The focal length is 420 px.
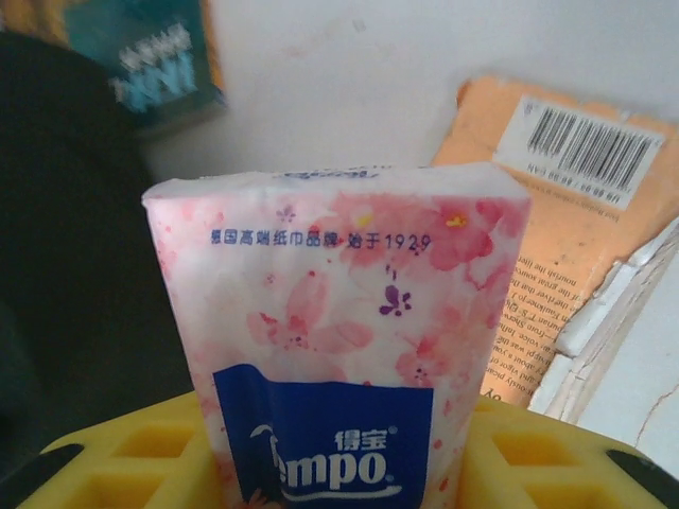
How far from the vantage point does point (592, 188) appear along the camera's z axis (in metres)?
0.168

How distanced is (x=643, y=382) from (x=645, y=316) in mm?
29

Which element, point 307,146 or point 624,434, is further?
point 307,146

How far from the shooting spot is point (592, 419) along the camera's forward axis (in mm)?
187

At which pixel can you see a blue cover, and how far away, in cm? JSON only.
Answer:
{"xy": [159, 64], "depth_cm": 26.4}

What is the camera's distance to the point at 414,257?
49mm

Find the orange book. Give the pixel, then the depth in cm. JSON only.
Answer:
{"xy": [552, 212], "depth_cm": 17.4}

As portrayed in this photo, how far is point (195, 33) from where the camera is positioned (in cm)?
25.8

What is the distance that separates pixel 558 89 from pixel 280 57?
0.153m

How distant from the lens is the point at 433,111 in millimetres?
216

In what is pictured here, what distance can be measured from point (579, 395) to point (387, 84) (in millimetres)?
176

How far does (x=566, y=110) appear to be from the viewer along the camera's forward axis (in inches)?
6.90

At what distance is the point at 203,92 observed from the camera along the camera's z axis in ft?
0.839

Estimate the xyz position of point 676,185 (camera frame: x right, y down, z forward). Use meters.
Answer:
(0.130, -0.026, 0.157)

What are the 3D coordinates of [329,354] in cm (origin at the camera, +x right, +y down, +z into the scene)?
(-0.1, 1.3, 5.3)

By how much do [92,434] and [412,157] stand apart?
0.619 ft

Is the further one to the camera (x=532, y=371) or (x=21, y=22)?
(x=21, y=22)

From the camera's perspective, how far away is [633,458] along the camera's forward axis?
0.062 metres

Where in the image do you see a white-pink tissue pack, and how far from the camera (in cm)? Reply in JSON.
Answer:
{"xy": [340, 350], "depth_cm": 5.2}

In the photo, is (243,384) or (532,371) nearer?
(243,384)
